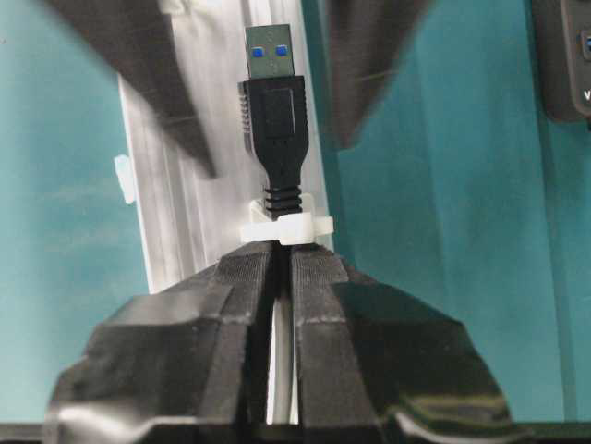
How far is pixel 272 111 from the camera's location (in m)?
0.128

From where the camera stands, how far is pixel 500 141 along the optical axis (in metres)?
0.223

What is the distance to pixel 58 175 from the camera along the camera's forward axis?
0.691 ft

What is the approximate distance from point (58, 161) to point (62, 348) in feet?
0.216

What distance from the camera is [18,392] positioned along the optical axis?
0.693ft

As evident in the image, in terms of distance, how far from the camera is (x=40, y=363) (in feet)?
0.694

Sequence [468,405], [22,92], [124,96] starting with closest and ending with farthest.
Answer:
[468,405] → [124,96] → [22,92]

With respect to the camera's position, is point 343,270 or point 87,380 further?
point 343,270

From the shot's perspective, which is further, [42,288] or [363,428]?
[42,288]

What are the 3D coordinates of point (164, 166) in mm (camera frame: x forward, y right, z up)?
(188, -40, 20)

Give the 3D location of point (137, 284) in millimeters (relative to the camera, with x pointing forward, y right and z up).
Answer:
(213, -55, -19)

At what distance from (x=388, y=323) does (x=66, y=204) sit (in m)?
0.156

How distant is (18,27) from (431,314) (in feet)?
0.605

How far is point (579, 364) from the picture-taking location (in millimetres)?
228

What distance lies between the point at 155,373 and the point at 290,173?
0.064m

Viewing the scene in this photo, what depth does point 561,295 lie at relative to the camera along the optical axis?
22.7 cm

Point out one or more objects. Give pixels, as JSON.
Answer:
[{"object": "USB cable", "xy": [274, 111]}]

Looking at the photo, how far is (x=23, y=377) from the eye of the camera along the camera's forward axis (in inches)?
8.31
